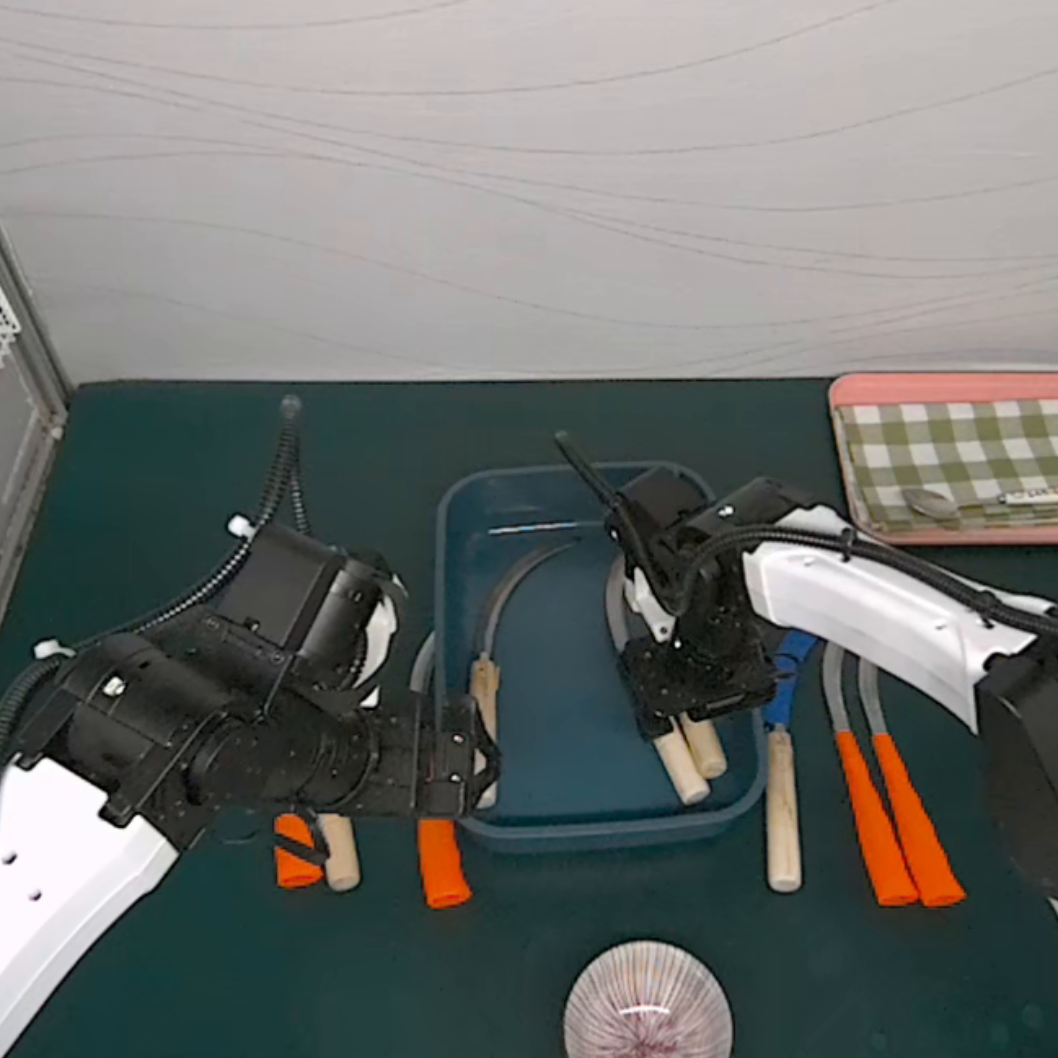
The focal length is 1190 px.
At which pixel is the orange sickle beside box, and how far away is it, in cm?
(444, 872), 89.4 cm
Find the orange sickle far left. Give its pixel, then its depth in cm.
(294, 866), 89.1 cm
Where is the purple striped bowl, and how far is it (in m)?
(649, 1026), 0.825 m
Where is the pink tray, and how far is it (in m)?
(850, 390), 1.240 m
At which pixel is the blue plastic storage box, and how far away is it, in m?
(527, 586), 1.079 m
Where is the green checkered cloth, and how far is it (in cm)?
(954, 465), 116.8 cm
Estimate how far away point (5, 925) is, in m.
0.432
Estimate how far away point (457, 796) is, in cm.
63.4
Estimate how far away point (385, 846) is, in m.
0.918
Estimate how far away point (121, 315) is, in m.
1.196
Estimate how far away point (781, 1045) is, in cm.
83.3
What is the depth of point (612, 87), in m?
1.018
